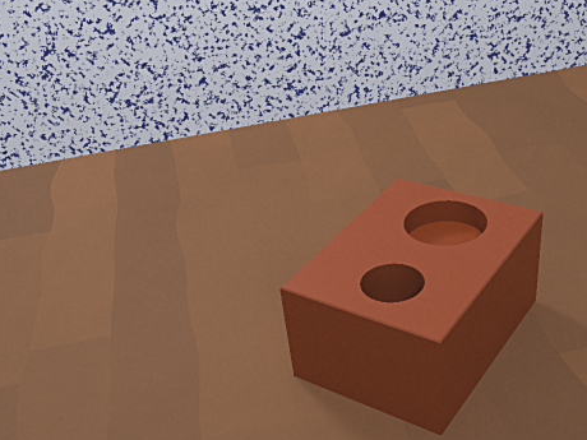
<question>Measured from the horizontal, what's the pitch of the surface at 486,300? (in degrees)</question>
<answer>90°</answer>
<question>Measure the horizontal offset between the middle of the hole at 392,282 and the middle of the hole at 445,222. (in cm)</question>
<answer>3.7 cm</answer>
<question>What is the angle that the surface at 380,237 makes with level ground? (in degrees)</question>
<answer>0°</answer>
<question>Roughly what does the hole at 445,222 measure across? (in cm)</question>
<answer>2.8 cm</answer>
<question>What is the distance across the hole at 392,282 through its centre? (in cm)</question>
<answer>2.0 cm</answer>
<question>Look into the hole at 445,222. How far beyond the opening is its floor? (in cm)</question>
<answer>0.9 cm</answer>
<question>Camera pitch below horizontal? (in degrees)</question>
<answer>32°</answer>
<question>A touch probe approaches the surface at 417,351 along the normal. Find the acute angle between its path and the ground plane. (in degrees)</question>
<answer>0°</answer>
